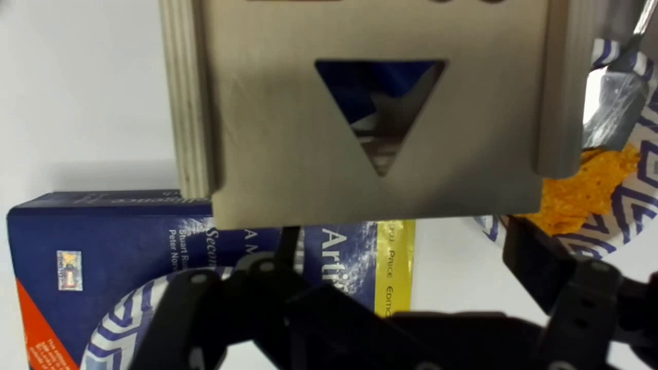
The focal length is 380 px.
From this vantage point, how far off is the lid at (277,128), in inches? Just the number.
5.2

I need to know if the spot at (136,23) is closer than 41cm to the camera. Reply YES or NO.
YES.

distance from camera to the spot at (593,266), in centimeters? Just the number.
11.5

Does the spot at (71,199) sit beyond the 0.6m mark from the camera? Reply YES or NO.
NO.

